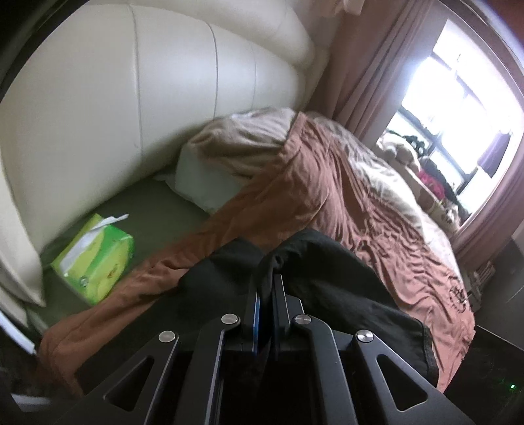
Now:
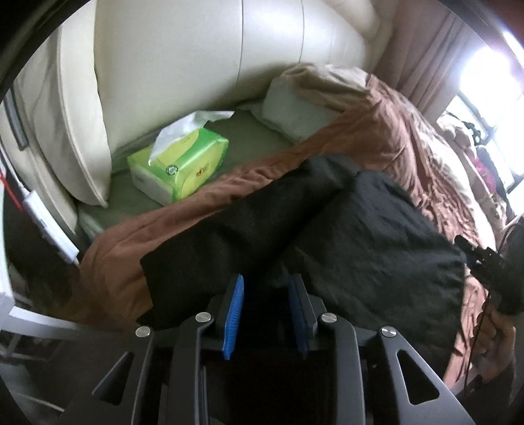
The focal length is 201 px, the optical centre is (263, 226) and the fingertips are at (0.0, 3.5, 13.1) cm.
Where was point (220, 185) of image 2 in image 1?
[130, 284]
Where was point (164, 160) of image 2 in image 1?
[76, 272]
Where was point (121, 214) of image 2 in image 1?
[58, 312]
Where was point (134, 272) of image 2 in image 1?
[76, 369]
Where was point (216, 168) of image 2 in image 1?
[127, 263]
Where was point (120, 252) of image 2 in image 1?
[63, 350]
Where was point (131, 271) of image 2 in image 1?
[75, 368]
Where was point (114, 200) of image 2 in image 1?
[50, 298]
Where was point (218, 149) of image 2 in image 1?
[123, 248]
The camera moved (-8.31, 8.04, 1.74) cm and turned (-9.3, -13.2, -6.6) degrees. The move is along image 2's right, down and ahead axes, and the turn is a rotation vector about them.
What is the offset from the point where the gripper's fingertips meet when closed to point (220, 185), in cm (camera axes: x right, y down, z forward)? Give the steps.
In image 1: (130, 284)
Lens distortion: too large to triangulate
Depth ≈ 27.4 cm
Right of the camera ≈ -6.0 cm
Down from the camera ≈ -5.7 cm
From the fingertips = (right, down, depth) − fingertips = (-6.0, -5.7, 27.4) − (0.0, 3.5, 13.1) = (-6.0, -9.2, 14.3) cm
Between the fingers? no
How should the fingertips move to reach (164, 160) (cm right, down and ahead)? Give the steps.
In image 1: (76, 272)
Lens distortion: too large to triangulate
Depth ≈ 21.1 cm
Right of the camera ≈ -11.9 cm
Down from the camera ≈ -7.9 cm
From the fingertips = (right, down, depth) − fingertips = (-11.9, -7.9, 21.1) − (0.0, 3.5, 13.1) = (-11.9, -11.4, 8.0) cm
Between the fingers? no
